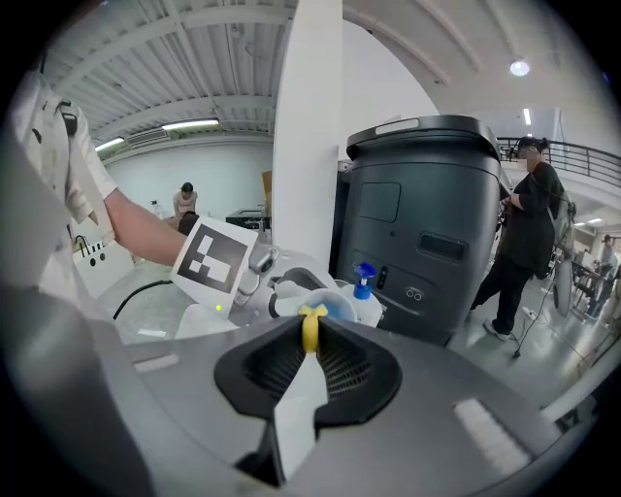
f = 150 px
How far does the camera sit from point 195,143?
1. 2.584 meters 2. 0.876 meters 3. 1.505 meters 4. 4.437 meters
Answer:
1.
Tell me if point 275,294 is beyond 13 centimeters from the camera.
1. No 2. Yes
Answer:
2.
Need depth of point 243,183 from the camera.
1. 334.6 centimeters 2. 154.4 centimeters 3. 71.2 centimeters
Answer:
1.
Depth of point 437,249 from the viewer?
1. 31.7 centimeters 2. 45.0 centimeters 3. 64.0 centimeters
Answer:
1.
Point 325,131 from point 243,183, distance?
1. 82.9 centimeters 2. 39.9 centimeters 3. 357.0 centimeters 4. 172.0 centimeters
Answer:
3.
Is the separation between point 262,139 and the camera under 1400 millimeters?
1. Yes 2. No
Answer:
2.
